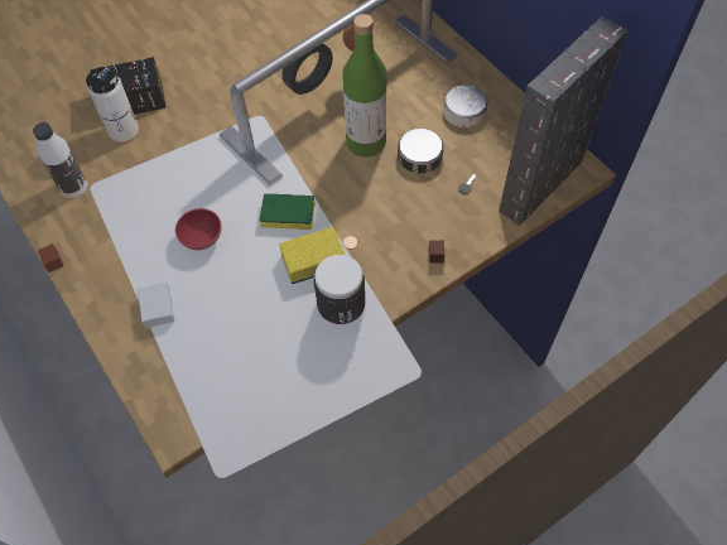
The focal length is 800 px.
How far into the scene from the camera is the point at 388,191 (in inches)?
57.53

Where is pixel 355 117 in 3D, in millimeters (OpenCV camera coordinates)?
(-15, -275, 1411)

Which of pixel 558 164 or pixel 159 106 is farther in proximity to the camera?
pixel 159 106

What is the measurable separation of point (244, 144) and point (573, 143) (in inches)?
23.09

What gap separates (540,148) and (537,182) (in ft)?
0.356

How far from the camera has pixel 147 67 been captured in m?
1.537

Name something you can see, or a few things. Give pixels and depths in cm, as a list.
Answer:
- bottle [59, 162]: 137.9 cm
- sponge [309, 252]: 135.1 cm

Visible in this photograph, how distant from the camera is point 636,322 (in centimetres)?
228.7

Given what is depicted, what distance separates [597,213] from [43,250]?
104.8 cm

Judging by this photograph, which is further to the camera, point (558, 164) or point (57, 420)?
point (57, 420)

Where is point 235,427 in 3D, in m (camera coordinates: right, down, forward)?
(-0.200, 0.241, 1.241)

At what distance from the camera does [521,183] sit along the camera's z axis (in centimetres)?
132.7

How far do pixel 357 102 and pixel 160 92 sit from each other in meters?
0.420

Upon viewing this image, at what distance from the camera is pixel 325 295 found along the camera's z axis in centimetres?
125.7

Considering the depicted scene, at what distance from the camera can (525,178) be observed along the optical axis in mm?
1310

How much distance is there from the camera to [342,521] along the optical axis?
202.2 centimetres

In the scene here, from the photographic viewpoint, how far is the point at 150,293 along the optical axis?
4.370ft
